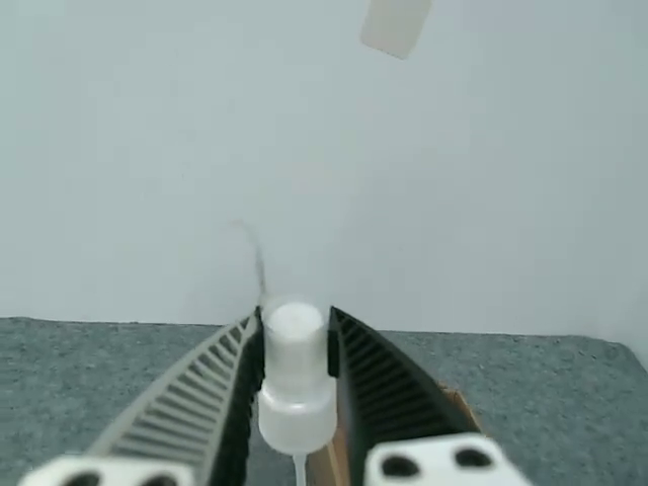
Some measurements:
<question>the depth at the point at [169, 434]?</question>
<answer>81 mm</answer>
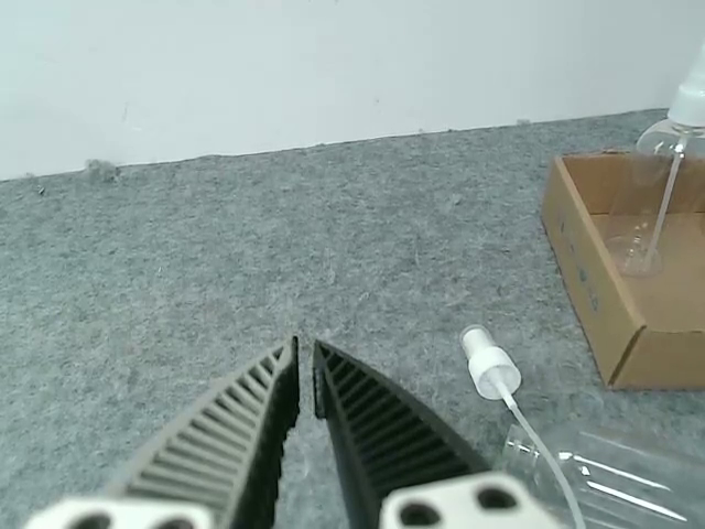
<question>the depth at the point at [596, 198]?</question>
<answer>429 mm</answer>
